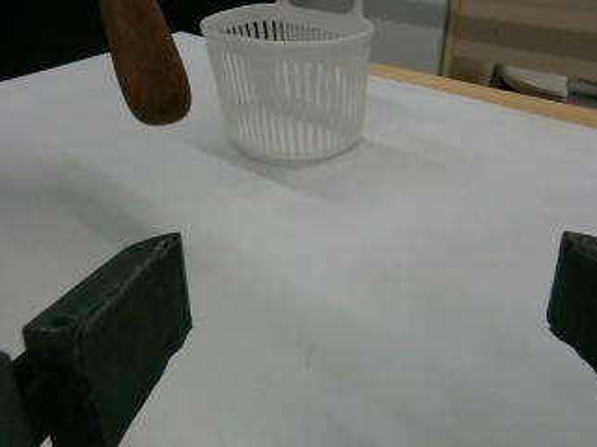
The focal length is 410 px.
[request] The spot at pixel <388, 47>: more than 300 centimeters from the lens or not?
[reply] Nope
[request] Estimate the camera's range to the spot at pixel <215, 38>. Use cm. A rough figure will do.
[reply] Depth: 30 centimeters.
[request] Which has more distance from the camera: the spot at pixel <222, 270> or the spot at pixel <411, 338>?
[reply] Looks like the spot at pixel <222, 270>.
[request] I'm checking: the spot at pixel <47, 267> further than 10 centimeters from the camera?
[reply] Yep
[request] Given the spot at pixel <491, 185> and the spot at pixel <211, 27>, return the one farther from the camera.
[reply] The spot at pixel <211, 27> is the farther one.
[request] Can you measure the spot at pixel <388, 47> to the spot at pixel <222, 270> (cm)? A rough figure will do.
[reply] About 150 centimeters apart.
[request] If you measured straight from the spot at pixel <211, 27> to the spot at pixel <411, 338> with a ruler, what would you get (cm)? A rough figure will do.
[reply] About 28 centimeters apart.
